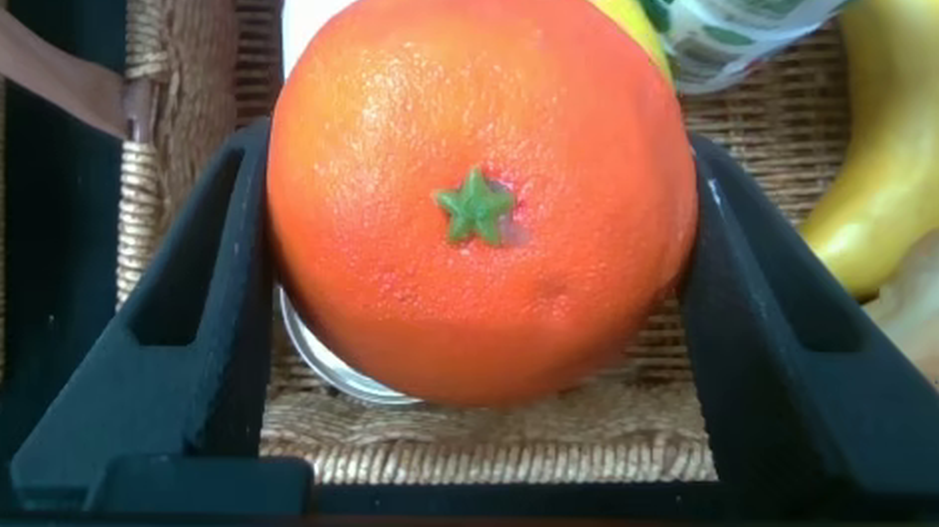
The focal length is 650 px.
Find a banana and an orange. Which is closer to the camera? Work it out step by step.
Banana: at (918, 30), depth: about 19.2 cm
Orange: at (480, 170), depth: about 9.0 cm
Compare the depths: 9.0 < 19.2
Closer: orange
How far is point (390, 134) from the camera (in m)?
0.09
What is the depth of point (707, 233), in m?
0.10
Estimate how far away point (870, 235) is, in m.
0.19
